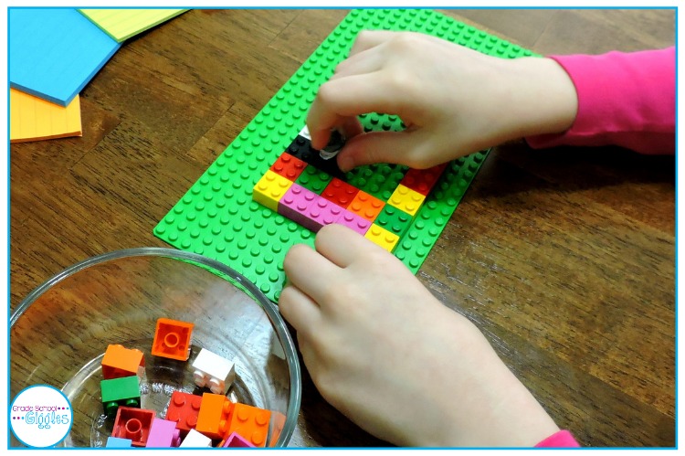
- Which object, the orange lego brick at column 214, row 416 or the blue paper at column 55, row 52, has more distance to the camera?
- The blue paper
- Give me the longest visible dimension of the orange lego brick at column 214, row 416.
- 2.0 cm
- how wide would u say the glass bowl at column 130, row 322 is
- 13.3 cm
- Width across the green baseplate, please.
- 11.9 cm
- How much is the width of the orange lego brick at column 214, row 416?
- 1.4 cm
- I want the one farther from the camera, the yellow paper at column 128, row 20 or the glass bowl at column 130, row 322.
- The yellow paper
